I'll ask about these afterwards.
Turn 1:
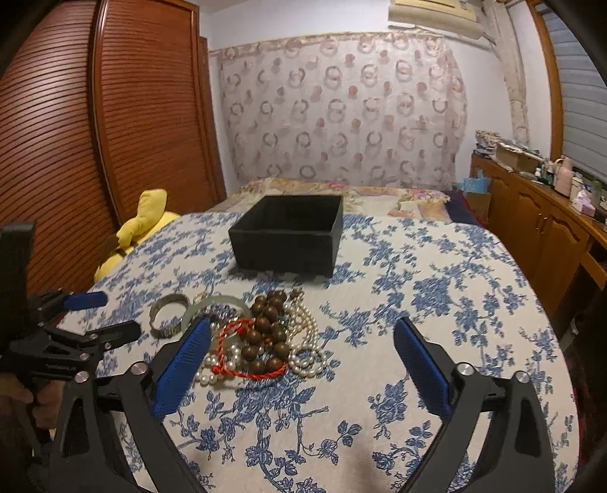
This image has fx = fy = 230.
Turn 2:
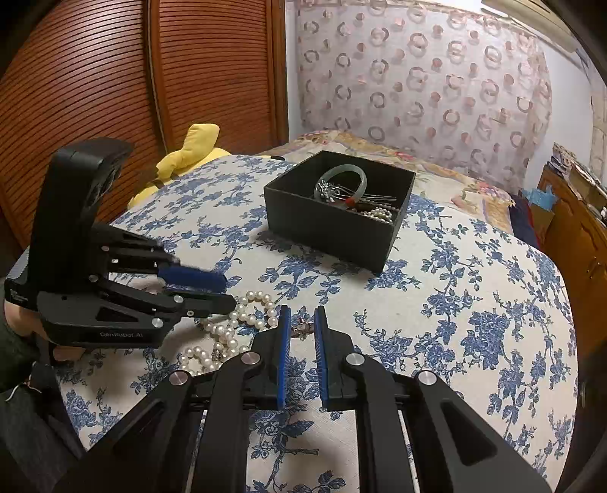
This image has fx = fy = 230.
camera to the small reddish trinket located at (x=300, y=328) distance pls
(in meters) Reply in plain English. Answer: From the viewpoint of this photo, the small reddish trinket located at (x=300, y=328) is 0.17 meters away.
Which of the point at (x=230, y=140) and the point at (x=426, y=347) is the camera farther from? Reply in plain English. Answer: Of the point at (x=230, y=140) and the point at (x=426, y=347), the more remote from the camera is the point at (x=230, y=140).
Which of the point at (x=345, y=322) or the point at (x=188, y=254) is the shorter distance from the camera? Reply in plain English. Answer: Looking at the point at (x=345, y=322) and the point at (x=188, y=254), what sits nearer the lens is the point at (x=345, y=322).
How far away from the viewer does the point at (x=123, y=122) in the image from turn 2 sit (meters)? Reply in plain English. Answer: Looking through the camera, the point at (x=123, y=122) in the image from turn 2 is about 0.56 meters away.
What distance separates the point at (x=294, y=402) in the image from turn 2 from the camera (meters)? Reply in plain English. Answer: Along the camera's viewing axis, the point at (x=294, y=402) in the image from turn 2 is 0.13 meters out.
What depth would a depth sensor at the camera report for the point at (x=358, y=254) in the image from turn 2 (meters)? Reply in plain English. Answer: Relative to the camera, the point at (x=358, y=254) in the image from turn 2 sits at a depth of 0.21 meters.
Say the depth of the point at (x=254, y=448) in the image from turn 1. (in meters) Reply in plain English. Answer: Looking through the camera, the point at (x=254, y=448) in the image from turn 1 is about 0.12 meters away.
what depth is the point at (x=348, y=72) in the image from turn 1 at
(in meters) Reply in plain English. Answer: The range from the camera to the point at (x=348, y=72) in the image from turn 1 is 1.56 meters.
